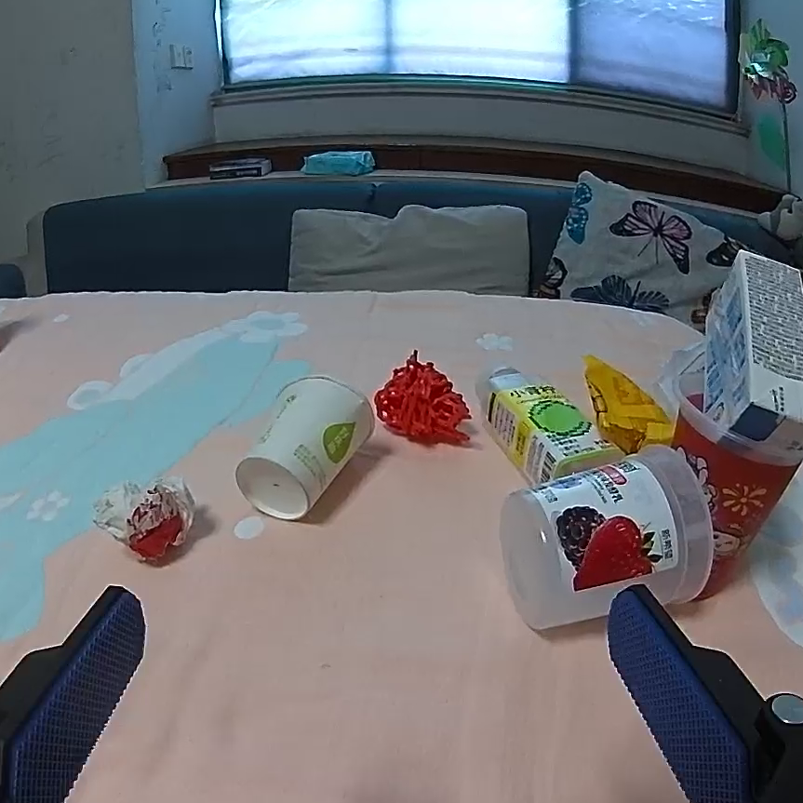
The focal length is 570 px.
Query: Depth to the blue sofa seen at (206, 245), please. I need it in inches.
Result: 57.3
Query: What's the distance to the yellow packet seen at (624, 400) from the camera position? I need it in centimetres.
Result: 35.5
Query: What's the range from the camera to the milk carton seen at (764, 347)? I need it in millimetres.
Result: 223
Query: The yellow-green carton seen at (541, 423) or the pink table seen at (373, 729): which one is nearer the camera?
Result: pink table
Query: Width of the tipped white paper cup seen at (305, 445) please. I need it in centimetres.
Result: 5.4
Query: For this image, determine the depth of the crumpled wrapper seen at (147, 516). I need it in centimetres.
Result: 31.1
